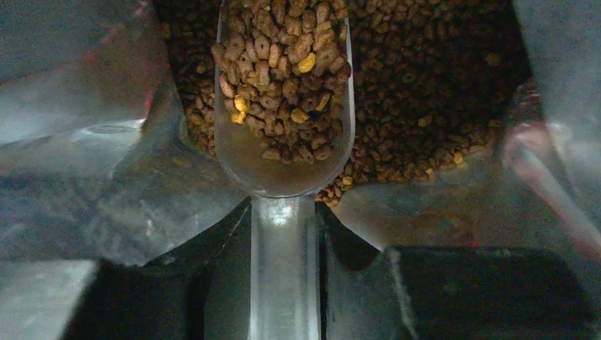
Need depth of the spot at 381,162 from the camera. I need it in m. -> 0.193 m
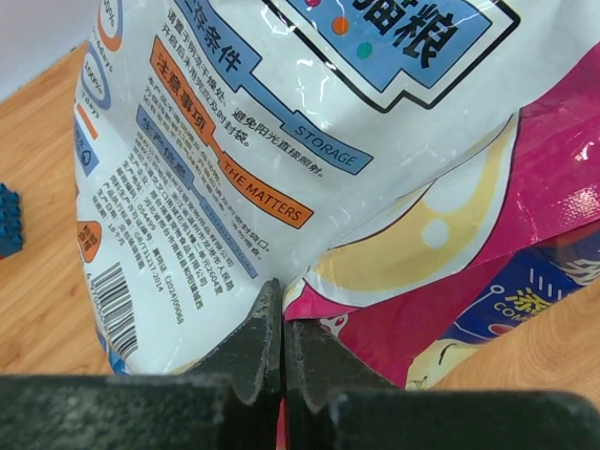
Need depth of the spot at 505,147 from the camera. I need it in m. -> 0.091 m
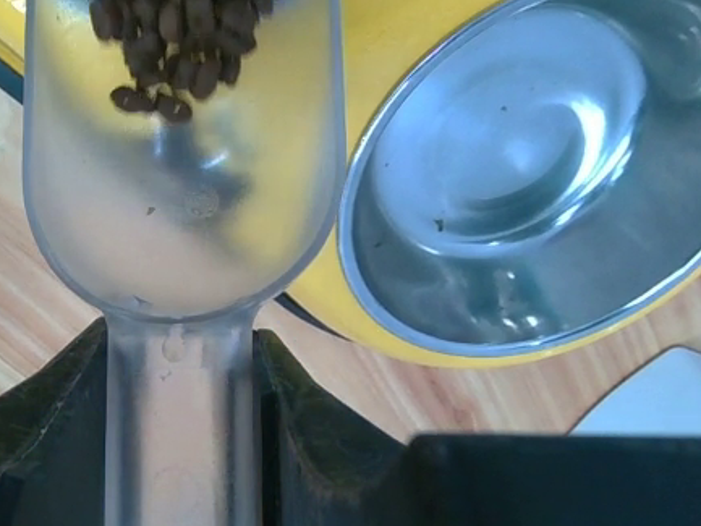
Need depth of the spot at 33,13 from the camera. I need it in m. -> 0.113 m
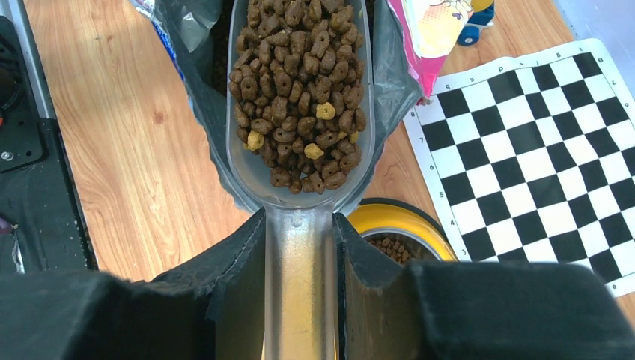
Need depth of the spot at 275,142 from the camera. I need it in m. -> 0.128 m
